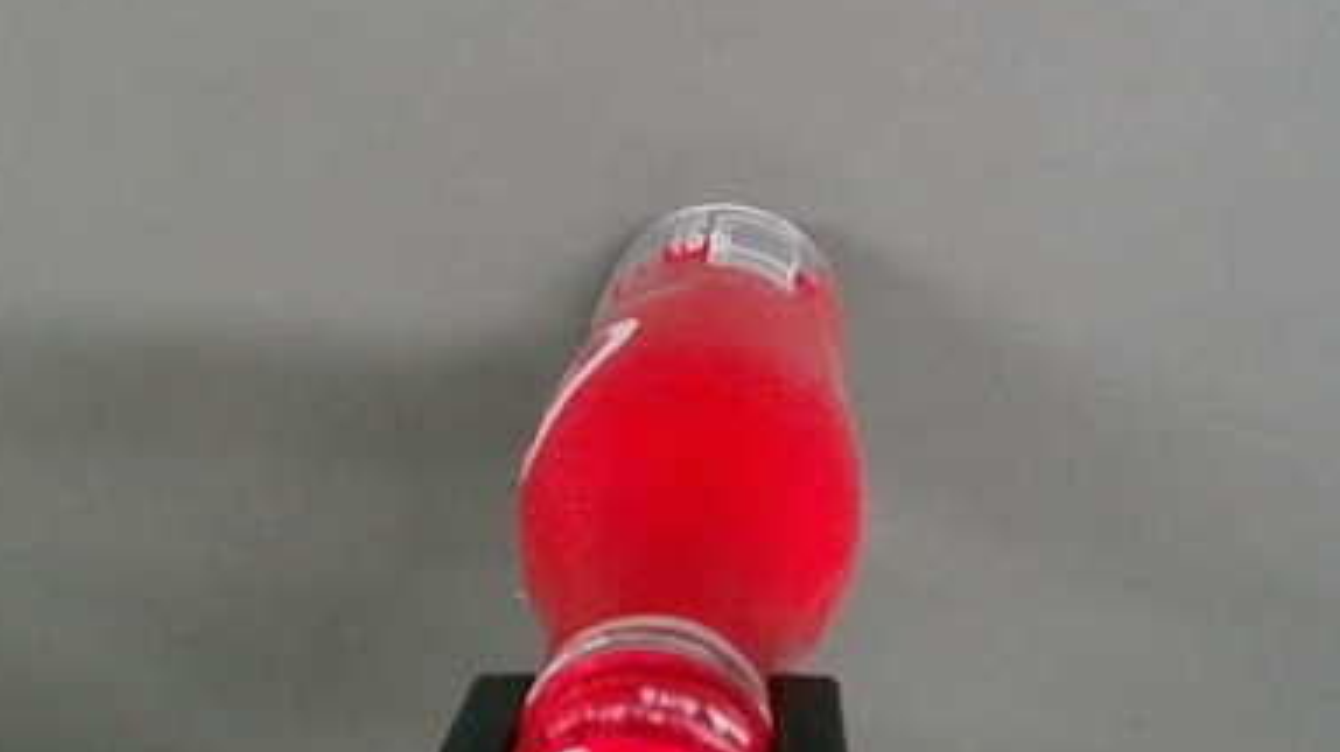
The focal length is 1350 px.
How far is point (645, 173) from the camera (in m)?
0.320
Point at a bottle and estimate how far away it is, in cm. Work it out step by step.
Position in the image: (690, 463)
Opposite edges: (526, 574), (844, 588)
Size in the image = √((844 - 526)² + (588 - 574)²) = 318 px
Physical size ≈ 4.1 cm
Depth = focal length · physical size / size in the image = 1350 · 4.1 / 318 = 17.4 cm
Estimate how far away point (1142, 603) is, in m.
0.345
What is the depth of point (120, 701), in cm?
35.8
